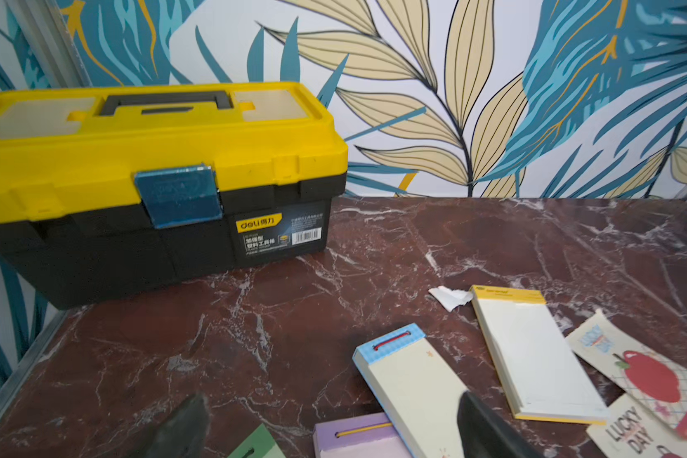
Query: Work out how far left or right the thin apple-printed cover page located at column 651, row 380 is from the claw.
Result: right 0.355 meters
Query: does the small torn white scrap located at column 453, row 298 fall within 0.14 meters of gripper tips
Result: no
Query: Project the fingertip-to-thin apple-printed cover page located at column 651, row 380 vector onto the approach axis: how long is it?
Result: 0.147 meters
